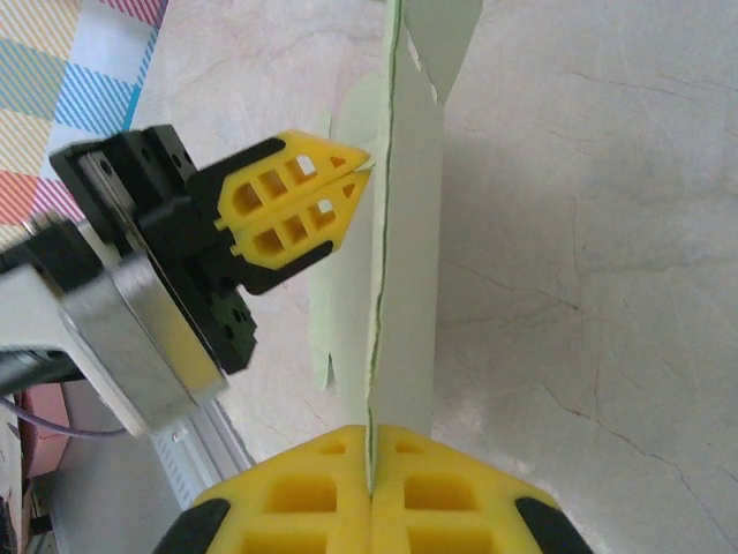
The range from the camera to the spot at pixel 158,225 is 162 millimetres.
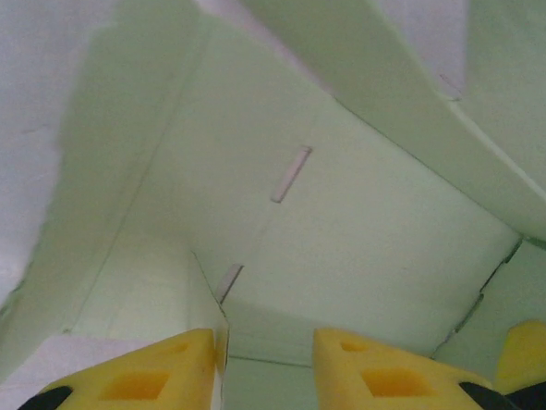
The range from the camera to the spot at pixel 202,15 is 88 millimetres.
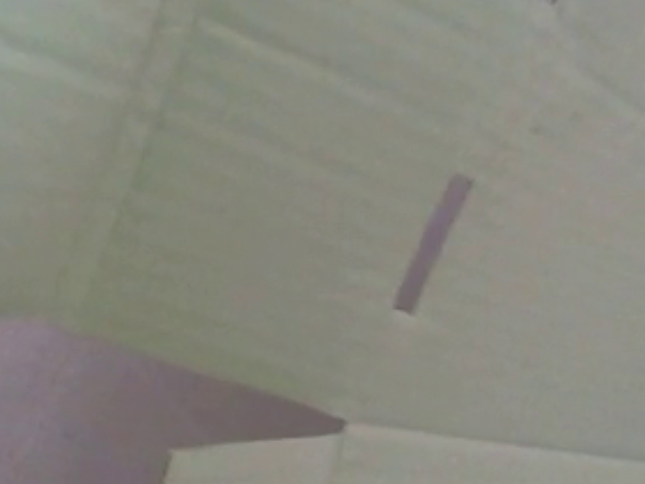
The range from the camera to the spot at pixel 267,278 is 114 millimetres.
